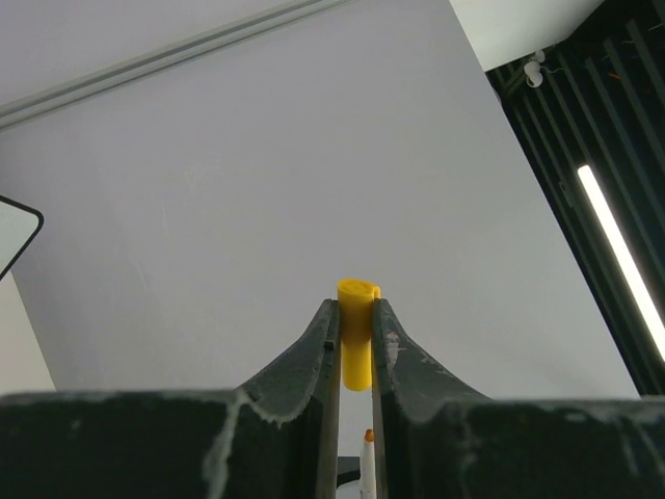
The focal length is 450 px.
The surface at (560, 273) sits 841mm from the camera.
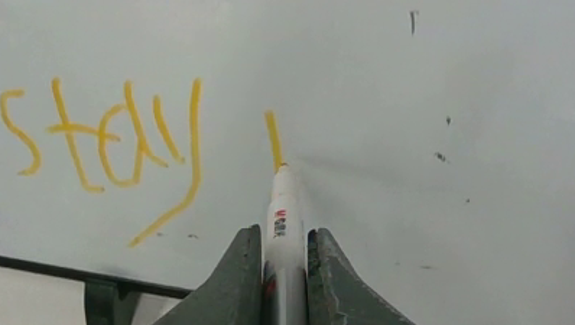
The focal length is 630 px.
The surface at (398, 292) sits 276mm from the camera.
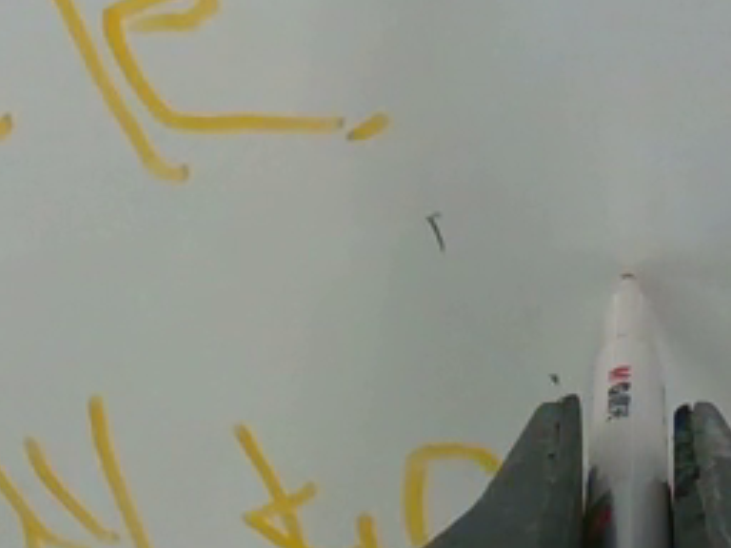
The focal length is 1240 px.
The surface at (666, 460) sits 134mm from the camera.
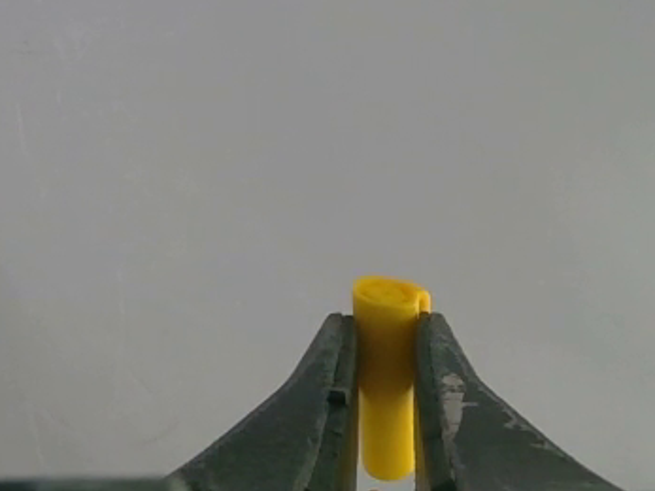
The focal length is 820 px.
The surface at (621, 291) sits 829mm from the camera.
